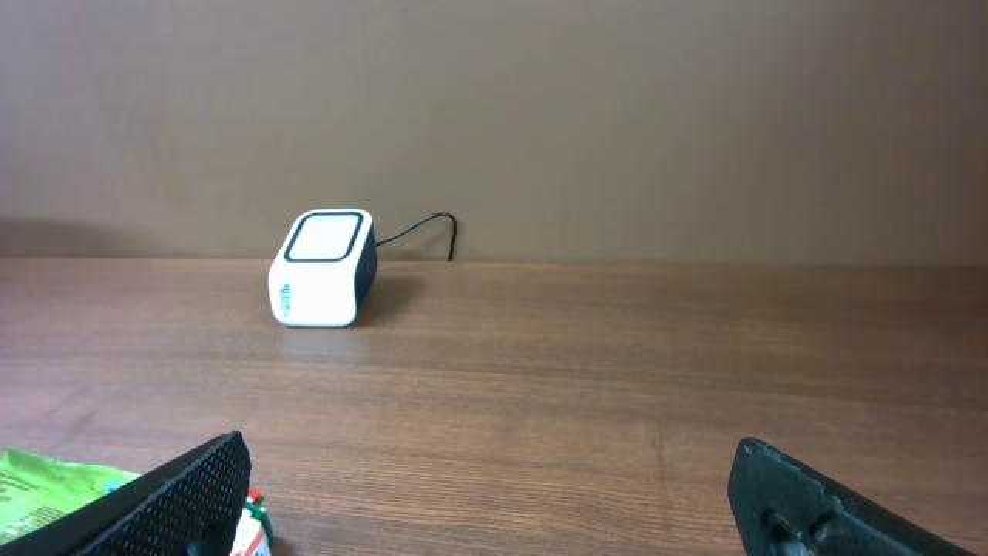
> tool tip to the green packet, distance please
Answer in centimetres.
34.7cm
